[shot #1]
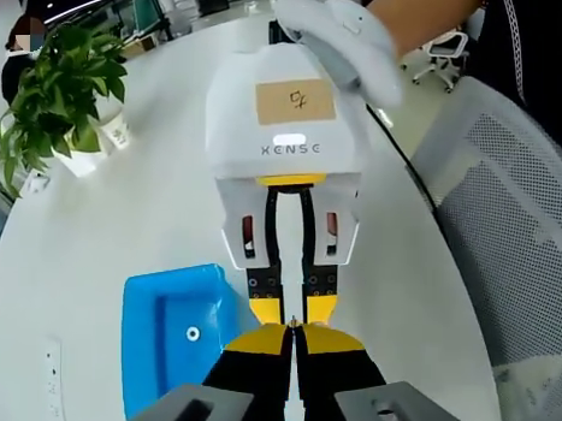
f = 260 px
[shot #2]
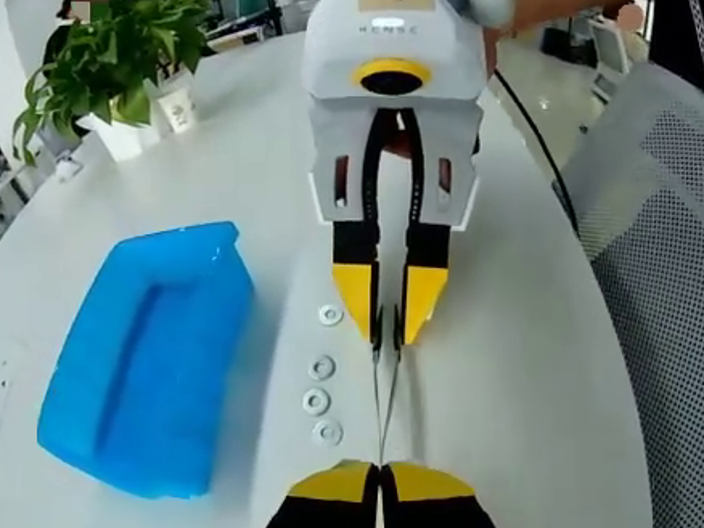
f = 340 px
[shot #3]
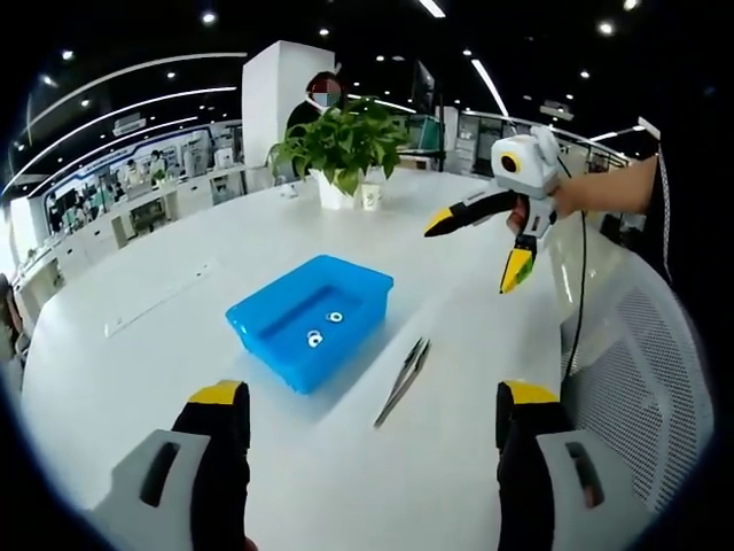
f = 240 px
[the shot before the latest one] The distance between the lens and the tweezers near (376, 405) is 17.0 centimetres.
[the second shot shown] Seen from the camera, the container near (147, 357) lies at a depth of 21.0 centimetres.
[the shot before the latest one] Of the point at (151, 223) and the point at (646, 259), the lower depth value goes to the point at (646, 259).
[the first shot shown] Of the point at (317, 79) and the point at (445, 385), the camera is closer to the point at (317, 79).
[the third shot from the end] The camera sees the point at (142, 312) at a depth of 24.0 centimetres.
